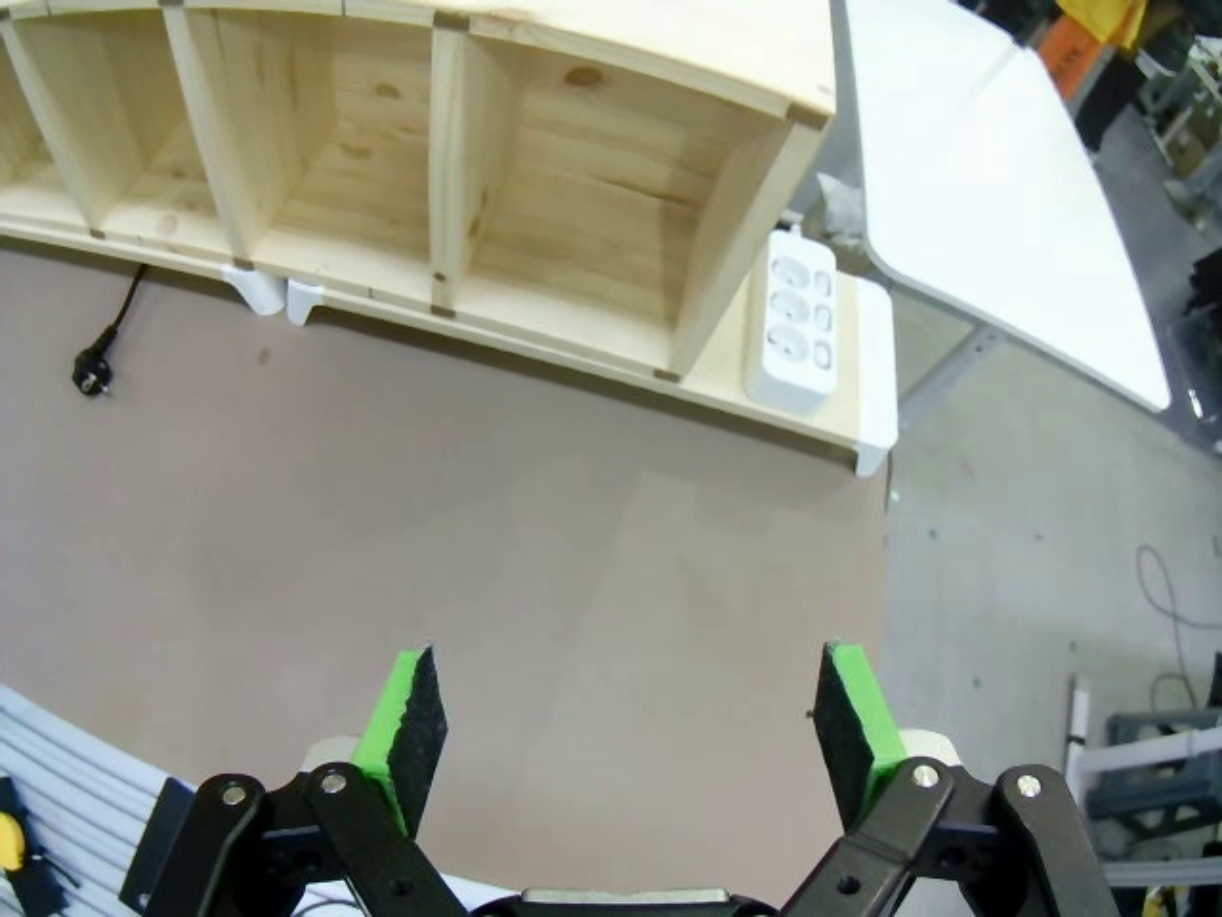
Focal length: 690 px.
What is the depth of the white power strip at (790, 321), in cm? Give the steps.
True size ≈ 8.1 cm
Edge pixels: (747, 321), (837, 321)
Size in pixels = 837 - 747 = 90 px
Depth = focal length · true size / size in pixels = 690 · 8.1 / 90 = 62.1 cm
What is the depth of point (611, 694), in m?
0.506
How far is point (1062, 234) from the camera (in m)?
0.945
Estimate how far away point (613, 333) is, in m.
0.554
